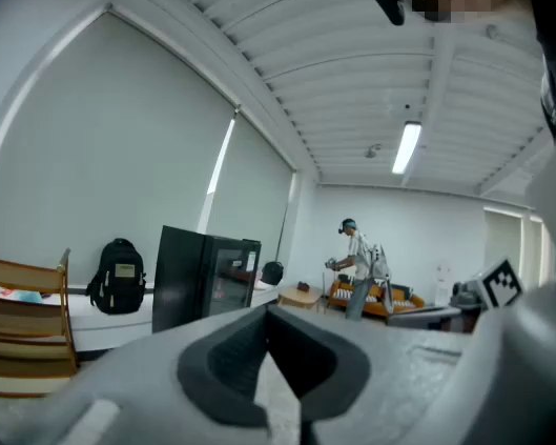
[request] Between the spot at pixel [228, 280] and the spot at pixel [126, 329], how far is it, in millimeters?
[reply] 911
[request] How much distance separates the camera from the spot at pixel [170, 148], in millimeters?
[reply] 1105
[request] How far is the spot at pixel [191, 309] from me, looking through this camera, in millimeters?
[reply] 521
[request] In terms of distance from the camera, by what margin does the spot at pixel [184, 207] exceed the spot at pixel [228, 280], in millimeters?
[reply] 640
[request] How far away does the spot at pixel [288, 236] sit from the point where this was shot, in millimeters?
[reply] 2925
